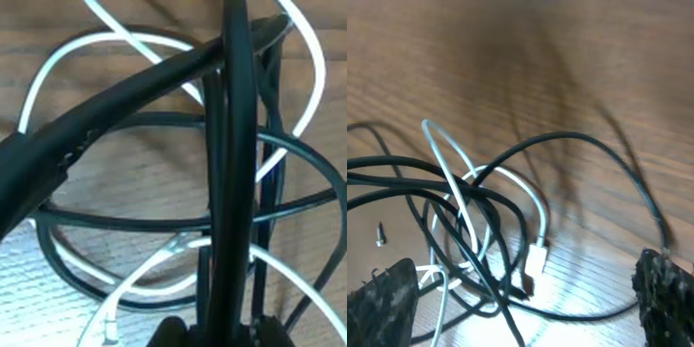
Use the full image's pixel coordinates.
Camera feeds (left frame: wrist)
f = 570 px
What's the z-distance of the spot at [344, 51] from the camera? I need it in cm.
about 27.3 centimetres
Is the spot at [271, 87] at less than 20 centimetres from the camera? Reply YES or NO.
NO
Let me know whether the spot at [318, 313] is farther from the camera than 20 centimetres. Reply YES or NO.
YES
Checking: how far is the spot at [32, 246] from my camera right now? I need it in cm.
about 24.6 centimetres
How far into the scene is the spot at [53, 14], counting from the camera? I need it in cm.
about 23.2 centimetres
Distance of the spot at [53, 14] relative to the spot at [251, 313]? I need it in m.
about 0.166 metres
